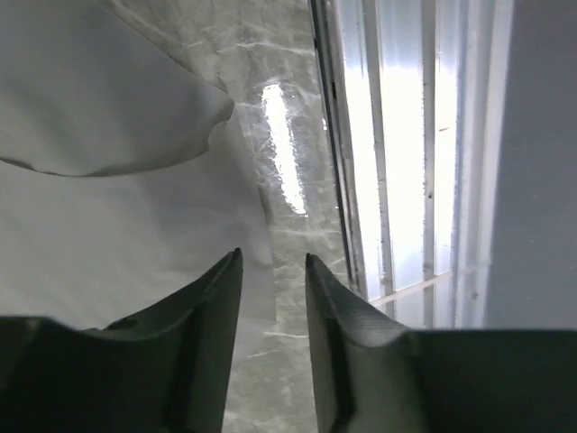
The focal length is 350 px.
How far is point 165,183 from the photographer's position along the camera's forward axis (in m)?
0.156

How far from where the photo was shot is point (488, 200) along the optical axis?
0.211 meters

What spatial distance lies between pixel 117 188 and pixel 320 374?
0.374ft

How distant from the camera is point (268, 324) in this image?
20.7cm

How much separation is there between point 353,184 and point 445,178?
0.056m

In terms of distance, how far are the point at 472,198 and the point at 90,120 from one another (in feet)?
0.661

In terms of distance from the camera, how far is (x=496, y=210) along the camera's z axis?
0.217 m

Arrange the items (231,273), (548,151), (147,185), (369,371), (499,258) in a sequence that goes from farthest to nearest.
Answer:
(499,258) > (548,151) > (147,185) > (231,273) > (369,371)

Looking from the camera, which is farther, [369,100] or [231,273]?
[369,100]

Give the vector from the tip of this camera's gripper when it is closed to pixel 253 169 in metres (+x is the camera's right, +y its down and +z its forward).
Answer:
(-0.010, -0.041, 0.016)

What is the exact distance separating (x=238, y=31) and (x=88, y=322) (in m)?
0.153

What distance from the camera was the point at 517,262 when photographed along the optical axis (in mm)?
241

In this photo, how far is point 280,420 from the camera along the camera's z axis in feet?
0.813

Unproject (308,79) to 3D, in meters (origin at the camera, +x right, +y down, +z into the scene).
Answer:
(0.009, -0.061, 0.155)

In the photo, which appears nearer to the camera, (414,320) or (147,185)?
(147,185)

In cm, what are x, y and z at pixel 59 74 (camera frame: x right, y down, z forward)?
(-8.4, -5.3, 12.9)

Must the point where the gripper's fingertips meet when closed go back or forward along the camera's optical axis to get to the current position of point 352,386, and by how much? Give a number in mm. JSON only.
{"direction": "back", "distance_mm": 95}

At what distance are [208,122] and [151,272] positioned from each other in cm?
7.8

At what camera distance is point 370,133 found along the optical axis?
0.173 m

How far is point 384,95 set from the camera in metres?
0.167

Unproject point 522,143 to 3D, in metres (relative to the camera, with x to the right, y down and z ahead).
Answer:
(0.135, -0.043, 0.201)

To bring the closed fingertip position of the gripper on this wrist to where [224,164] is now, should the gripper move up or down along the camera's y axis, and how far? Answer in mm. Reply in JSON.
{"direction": "up", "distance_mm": 42}

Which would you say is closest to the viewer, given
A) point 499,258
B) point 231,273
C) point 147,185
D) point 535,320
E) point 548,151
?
point 231,273

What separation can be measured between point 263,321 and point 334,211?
0.076 metres

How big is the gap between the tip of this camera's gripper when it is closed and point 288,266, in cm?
4.5

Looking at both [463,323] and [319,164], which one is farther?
[463,323]

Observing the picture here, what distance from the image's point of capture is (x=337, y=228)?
7.57 inches
